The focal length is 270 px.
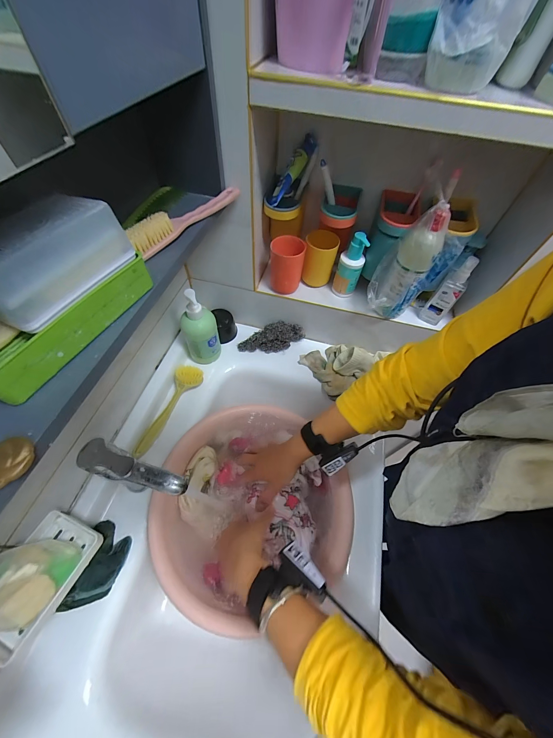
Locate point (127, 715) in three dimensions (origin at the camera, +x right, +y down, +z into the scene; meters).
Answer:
(-0.195, 0.452, 0.350)

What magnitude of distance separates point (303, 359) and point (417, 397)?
319 mm

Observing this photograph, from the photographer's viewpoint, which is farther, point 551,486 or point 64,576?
point 64,576

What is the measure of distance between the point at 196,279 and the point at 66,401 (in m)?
0.418

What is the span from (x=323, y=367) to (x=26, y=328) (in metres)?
0.518

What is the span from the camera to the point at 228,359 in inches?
24.98

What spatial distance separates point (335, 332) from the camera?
0.642m

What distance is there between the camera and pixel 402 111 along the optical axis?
0.320 m

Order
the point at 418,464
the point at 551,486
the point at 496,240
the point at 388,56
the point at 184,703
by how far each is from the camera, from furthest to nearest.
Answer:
the point at 496,240, the point at 184,703, the point at 388,56, the point at 418,464, the point at 551,486

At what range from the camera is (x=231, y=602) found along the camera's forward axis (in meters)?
0.405

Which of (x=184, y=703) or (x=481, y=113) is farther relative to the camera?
(x=184, y=703)

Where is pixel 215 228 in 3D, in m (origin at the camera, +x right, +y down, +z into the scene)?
(-0.108, -0.248, 0.471)

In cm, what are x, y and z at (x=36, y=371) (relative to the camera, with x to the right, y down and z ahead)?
(-20.5, 0.3, 22.9)

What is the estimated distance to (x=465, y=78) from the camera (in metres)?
0.292

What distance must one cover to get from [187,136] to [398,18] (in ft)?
0.926

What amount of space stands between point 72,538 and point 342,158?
0.762 metres

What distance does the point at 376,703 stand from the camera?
0.205 metres

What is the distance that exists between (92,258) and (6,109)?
1.524 feet

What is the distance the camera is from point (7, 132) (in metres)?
0.458

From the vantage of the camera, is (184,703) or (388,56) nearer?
(388,56)

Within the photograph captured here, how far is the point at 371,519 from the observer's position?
0.470 meters

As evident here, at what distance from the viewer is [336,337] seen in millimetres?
647

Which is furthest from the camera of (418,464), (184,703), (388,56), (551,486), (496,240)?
(496,240)
